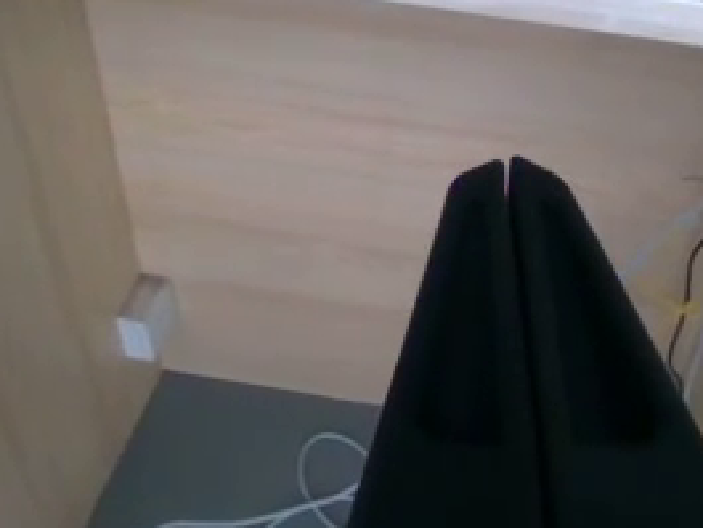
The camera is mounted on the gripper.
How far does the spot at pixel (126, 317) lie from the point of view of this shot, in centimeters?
119.9 centimeters.
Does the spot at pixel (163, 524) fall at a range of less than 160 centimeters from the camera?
Yes.
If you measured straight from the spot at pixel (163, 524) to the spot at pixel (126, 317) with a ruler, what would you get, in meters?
0.298 meters.
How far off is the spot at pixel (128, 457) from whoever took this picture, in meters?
1.310 meters.
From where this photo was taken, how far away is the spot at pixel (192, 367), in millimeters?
1396 millimeters.
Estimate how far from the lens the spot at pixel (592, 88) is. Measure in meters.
0.905 meters.
